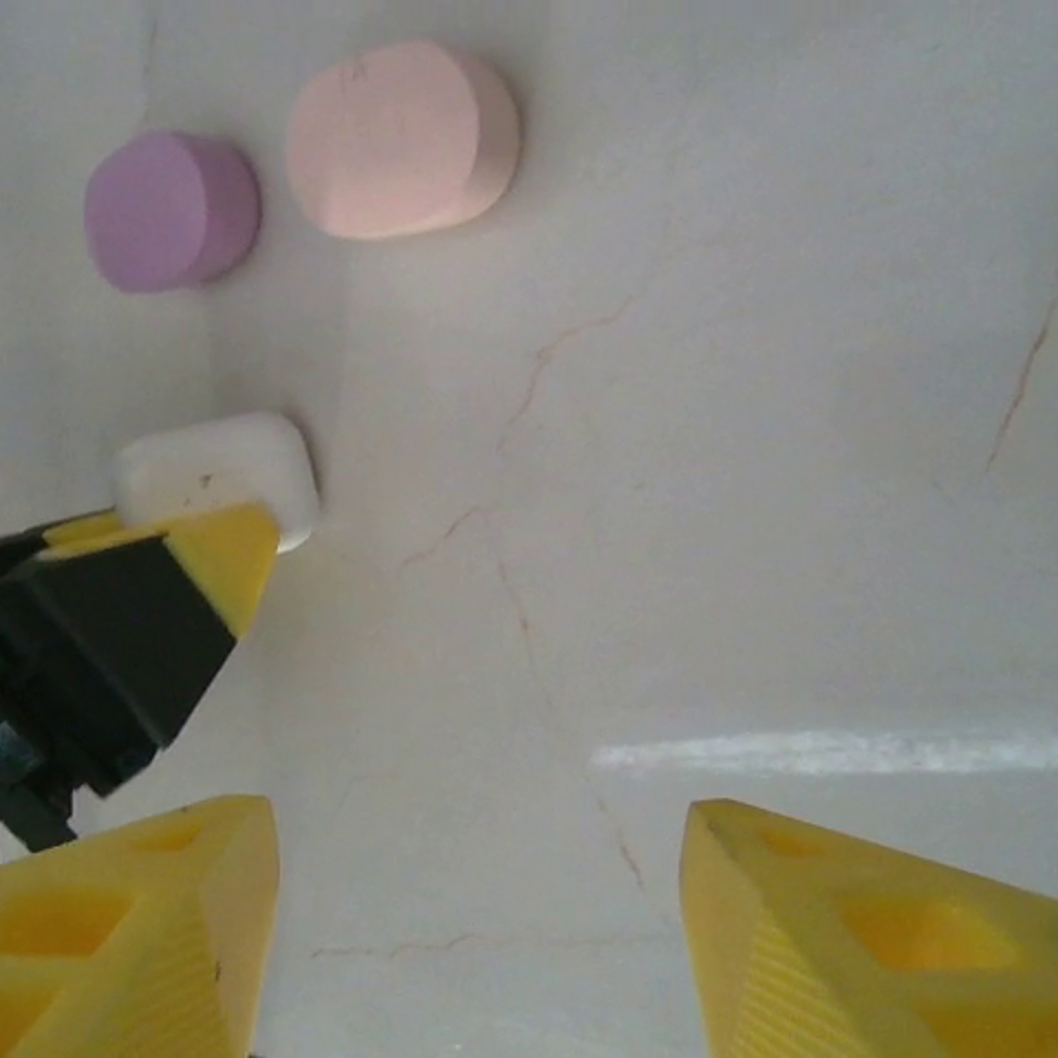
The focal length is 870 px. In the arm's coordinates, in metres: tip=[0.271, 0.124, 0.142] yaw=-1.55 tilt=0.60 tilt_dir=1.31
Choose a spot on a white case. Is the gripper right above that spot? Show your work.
White case: at (219, 474)
Going straight down, the gripper lands at: (794, 531)
Error right in the picture ~ -0.155 m
Error up in the picture ~ -0.002 m
Picture right, in the arm's axes = (cos(yaw), sin(yaw)) = (cos(-1.55), sin(-1.55)) = (0.021, -1.000)
Picture up, in the arm's axes = (-sin(yaw), cos(yaw)) = (1.000, 0.021)
Move = error right * picture right + error up * picture up = -0.155 * (0.021, -1.000) + (-0.002) * (1.000, 0.021) = (-0.005, 0.155) m
Target = tip + move = (0.271, 0.124) + (-0.005, 0.155) = (0.266, 0.279) m
Length of the move = sqrt((-0.005)**2 + 0.155**2) = 0.155 m
Lined up (within 0.02 m)? 0.155 >= 0.02, so no
